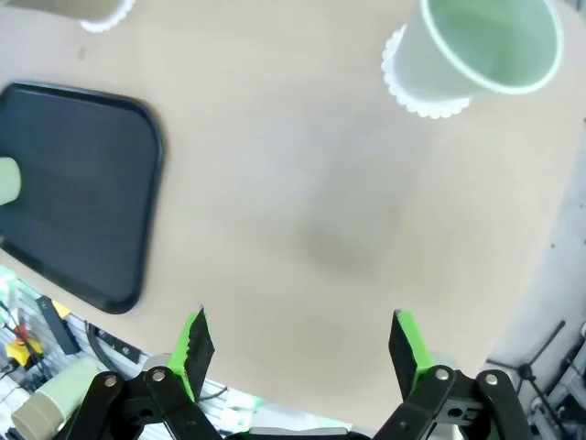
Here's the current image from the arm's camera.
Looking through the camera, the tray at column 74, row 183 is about 0.343 m away.
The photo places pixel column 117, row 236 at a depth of 0.352 m.
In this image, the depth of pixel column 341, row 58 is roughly 0.282 m.
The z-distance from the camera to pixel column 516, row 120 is 0.273 m.
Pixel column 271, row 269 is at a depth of 0.342 m.
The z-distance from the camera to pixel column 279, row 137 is 0.308 m.
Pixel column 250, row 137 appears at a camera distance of 0.311 m.
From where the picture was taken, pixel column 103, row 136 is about 0.323 m away.
